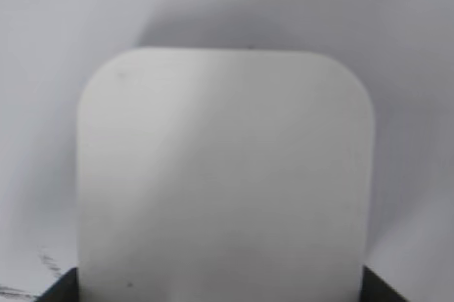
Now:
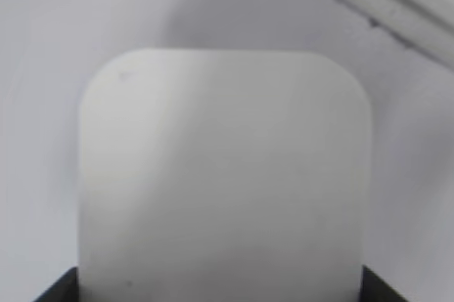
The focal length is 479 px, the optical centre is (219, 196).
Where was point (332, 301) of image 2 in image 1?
moved
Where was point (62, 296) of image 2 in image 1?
on the gripper
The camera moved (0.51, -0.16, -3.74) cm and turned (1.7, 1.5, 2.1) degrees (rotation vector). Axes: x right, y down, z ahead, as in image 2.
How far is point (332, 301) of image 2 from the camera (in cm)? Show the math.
In image 1: it moved, so can't triangulate
Estimated depth ≈ 10.1 cm
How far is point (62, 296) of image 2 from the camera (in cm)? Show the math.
In image 1: it moves with the camera, so can't triangulate
Estimated depth ≈ 9.8 cm
